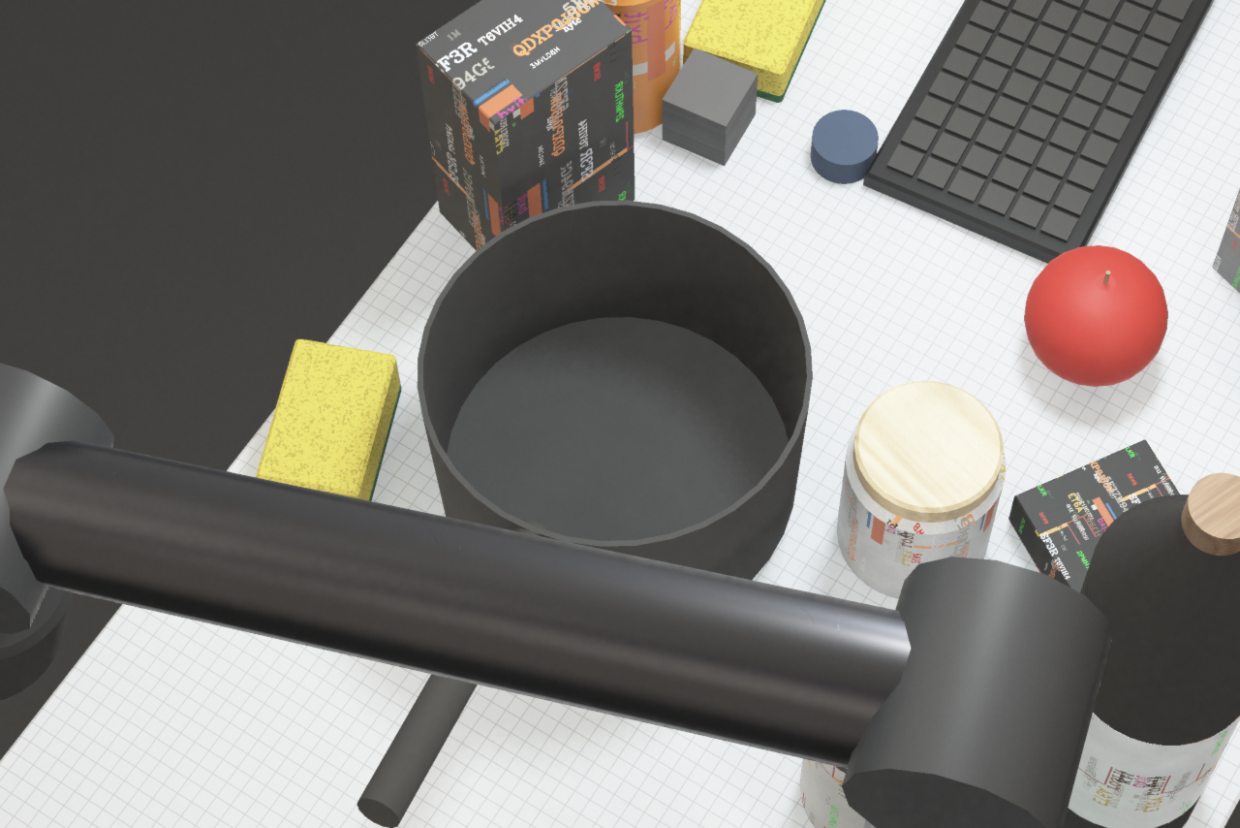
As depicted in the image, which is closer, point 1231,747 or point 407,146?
point 1231,747

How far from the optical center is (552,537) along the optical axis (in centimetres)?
128.6

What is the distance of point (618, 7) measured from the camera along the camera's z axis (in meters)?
1.42

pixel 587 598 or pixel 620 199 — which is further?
pixel 620 199

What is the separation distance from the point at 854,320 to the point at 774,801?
0.29m

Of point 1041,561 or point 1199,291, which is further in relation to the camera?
point 1199,291

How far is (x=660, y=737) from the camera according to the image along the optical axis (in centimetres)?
135.9

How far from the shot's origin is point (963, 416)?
4.342 ft

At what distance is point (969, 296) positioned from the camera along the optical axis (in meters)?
1.48

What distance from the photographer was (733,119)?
1498 millimetres

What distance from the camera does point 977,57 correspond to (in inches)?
60.47

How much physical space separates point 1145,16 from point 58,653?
103.6cm

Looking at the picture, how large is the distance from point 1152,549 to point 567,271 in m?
0.43

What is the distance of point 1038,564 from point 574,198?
324 mm

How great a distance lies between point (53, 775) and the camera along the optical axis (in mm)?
1355

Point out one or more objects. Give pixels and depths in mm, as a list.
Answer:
- pot (607, 408): 1445 mm
- cap (844, 145): 1505 mm

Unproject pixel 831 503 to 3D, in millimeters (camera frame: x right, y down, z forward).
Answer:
(114, 48, 1420)

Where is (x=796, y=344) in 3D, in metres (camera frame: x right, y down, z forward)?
(0.091, -0.036, 1.357)
